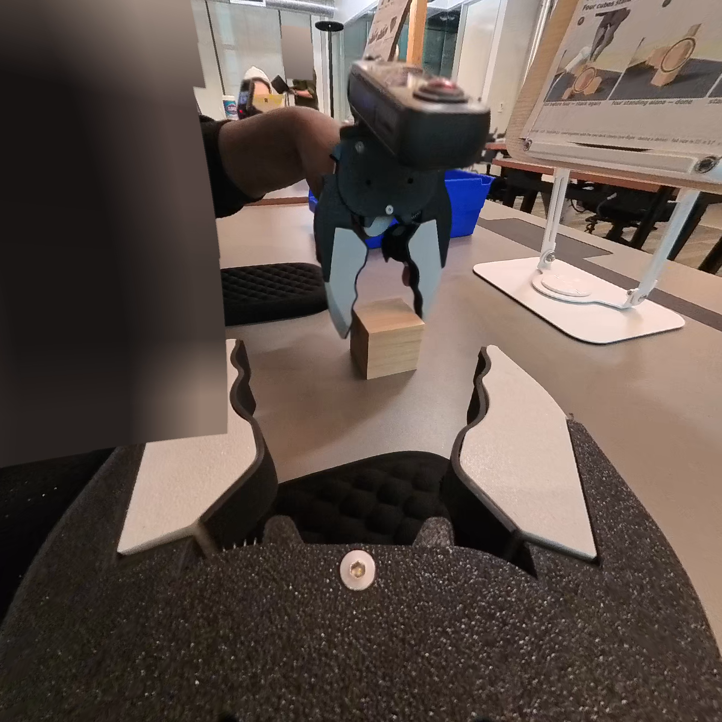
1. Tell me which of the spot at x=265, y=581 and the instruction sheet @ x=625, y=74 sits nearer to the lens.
The closer one is the spot at x=265, y=581.
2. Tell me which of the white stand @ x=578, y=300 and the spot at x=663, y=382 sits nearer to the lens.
The closer one is the spot at x=663, y=382.
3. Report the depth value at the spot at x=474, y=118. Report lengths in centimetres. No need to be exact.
Roughly 13cm.
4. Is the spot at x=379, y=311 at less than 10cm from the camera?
No.
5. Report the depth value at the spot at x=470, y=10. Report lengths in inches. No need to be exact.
190in from the camera.
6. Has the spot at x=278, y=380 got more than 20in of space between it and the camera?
No.
